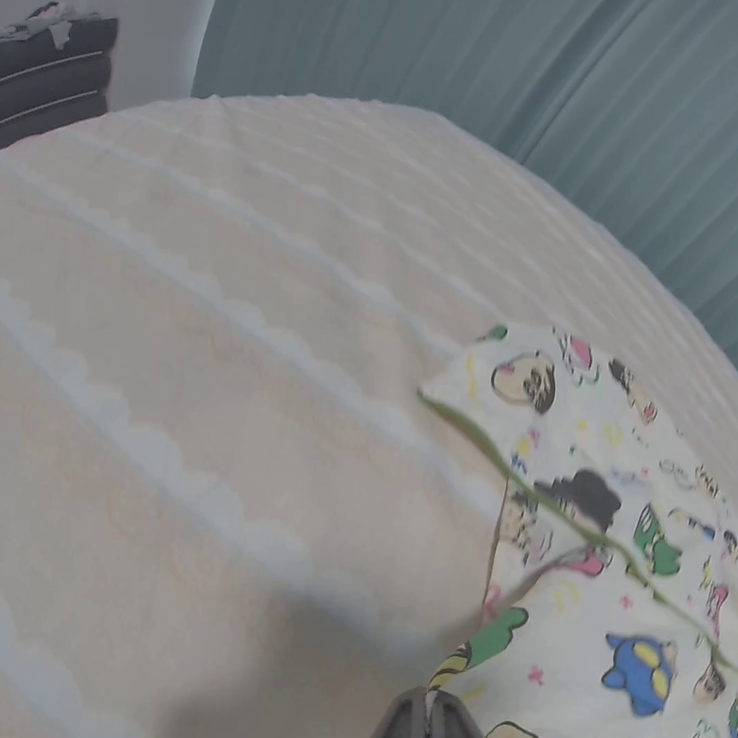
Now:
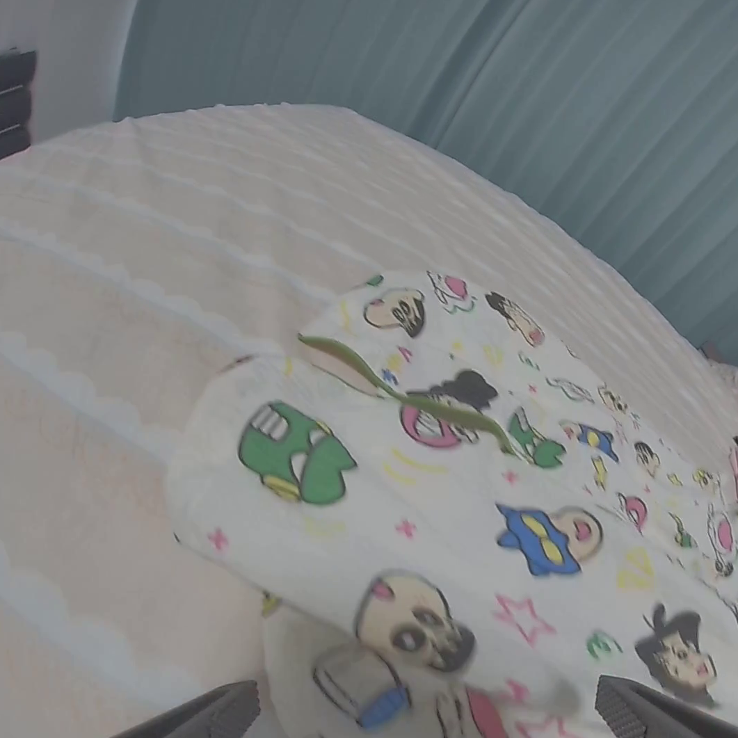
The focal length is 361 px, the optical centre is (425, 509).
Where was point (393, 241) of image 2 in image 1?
[506, 278]
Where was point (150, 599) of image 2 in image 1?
out of view
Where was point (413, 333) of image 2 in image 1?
[542, 409]
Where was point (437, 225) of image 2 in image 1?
[542, 261]
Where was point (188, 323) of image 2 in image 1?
[297, 370]
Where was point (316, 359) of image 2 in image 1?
[444, 435]
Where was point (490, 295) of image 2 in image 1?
[613, 364]
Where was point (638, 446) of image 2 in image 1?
[726, 536]
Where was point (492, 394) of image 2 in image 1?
[620, 494]
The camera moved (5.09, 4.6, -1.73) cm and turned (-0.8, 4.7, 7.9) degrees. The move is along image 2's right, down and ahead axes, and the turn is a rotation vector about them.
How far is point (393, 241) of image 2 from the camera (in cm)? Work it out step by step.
Match in image 1: (506, 278)
Lens distortion: too large to triangulate
Estimated depth ≈ 30.0 cm
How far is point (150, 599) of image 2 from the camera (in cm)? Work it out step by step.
Match in image 1: out of view, so can't triangulate
Estimated depth ≈ 10.3 cm
